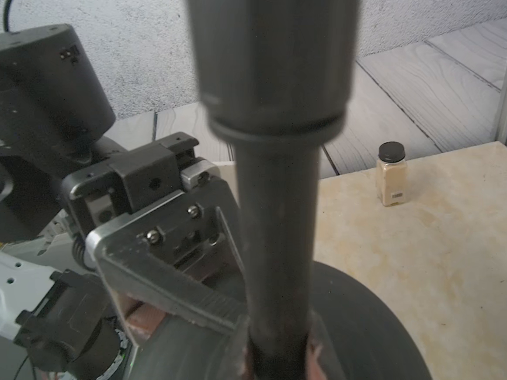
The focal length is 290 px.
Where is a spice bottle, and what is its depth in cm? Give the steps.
Pixel: (392, 189)
Endpoints: (391, 141), (392, 205)
Size in pixels = √((392 − 391)² + (205 − 141)²) = 64 px
Physical size ≈ 11.2 cm
Depth = focal length × physical size / size in pixels = 290 × 11.2 / 64 = 50.8 cm
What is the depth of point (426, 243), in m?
0.468
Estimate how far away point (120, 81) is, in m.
0.518
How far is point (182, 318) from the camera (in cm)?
11.8
